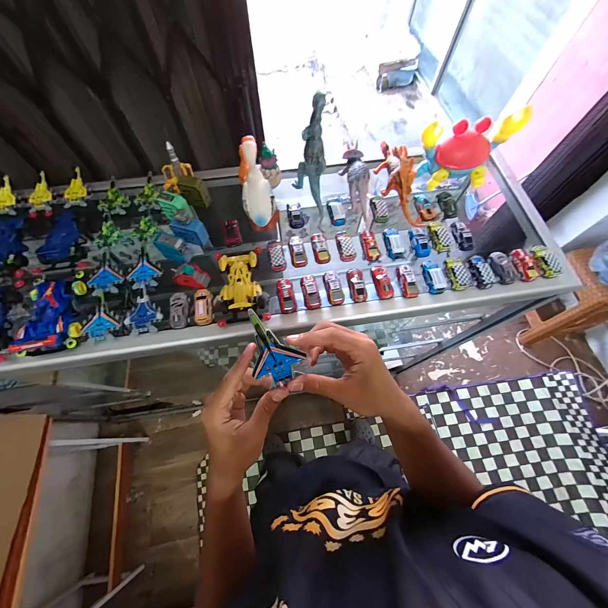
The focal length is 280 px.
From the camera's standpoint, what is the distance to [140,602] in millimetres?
1194

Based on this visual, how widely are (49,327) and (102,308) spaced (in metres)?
0.079

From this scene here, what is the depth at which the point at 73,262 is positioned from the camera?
50.7cm

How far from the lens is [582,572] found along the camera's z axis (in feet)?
0.610

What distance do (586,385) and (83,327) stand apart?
2273mm

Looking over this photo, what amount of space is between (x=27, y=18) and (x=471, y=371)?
200.6cm

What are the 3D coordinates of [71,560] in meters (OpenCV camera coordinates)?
(-0.968, 1.066, 1.148)

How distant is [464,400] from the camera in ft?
4.909

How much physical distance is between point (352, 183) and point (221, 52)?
0.412 m

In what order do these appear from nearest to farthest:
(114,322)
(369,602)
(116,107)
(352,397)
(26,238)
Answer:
(369,602) → (352,397) → (114,322) → (26,238) → (116,107)

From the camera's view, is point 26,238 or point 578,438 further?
point 578,438

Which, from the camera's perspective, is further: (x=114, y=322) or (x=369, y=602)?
(x=114, y=322)

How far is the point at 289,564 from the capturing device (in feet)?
0.836

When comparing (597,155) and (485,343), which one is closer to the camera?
(597,155)

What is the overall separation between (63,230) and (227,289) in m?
0.346

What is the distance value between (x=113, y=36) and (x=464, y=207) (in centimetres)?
218.1

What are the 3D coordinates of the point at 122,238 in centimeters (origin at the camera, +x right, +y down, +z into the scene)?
(-34.2, -12.3, 52.0)

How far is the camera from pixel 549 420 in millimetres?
1439

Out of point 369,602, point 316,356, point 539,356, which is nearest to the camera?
point 369,602

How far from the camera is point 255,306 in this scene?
1.575 ft

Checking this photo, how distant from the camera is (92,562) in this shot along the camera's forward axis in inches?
50.42

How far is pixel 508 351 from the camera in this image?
1.629 metres

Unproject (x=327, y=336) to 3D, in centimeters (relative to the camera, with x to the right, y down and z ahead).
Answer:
(2.4, 3.2, 27.7)
